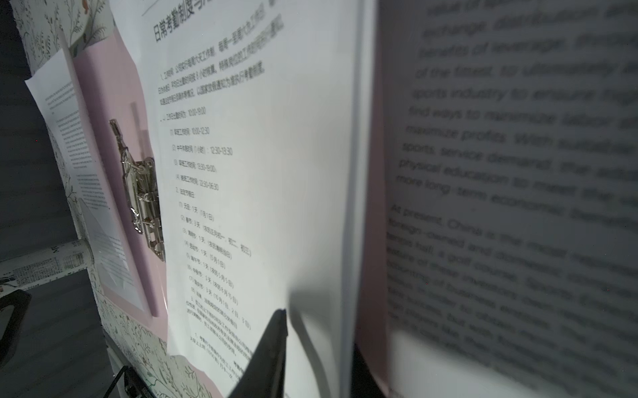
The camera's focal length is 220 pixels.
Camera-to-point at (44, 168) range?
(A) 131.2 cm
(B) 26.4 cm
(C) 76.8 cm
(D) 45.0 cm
D
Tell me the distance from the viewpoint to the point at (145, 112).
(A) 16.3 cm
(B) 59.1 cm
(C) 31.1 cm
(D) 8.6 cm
A
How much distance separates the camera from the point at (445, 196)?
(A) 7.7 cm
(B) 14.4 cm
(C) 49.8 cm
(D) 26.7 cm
A
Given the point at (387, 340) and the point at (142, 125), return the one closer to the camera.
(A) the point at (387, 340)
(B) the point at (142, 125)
A
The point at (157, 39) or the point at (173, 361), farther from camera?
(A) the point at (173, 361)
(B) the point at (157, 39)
A
